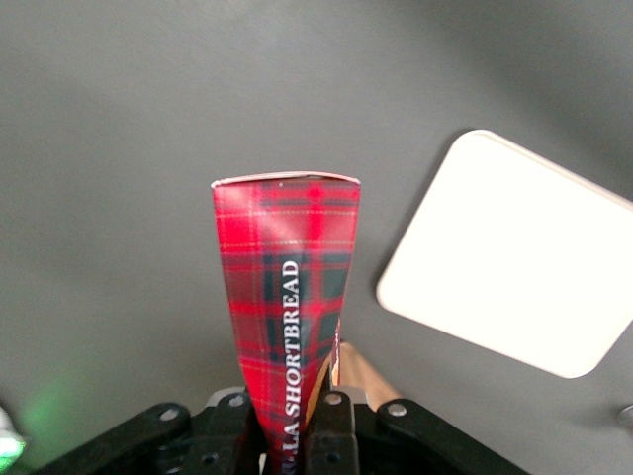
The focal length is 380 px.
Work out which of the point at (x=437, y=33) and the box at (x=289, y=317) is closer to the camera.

The box at (x=289, y=317), I think.

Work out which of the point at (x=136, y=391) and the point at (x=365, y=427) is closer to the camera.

The point at (x=365, y=427), I think.

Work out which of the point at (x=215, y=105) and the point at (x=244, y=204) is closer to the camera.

The point at (x=244, y=204), I think.

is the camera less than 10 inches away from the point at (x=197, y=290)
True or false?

false

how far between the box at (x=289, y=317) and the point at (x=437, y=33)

Looks like 17.7 inches.

